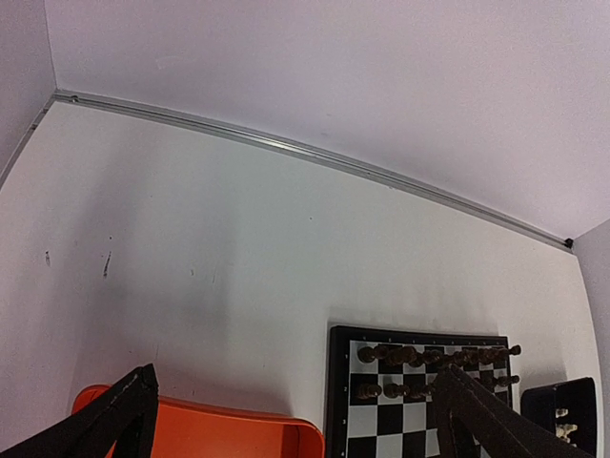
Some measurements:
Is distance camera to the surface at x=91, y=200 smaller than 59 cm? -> Yes.
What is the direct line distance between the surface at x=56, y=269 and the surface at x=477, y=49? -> ~49.2 cm.
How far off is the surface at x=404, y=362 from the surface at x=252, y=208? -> ~22.4 cm.
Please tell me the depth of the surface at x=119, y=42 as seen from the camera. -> ~29.7 cm.
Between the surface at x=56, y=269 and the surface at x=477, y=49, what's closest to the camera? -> The surface at x=56, y=269.
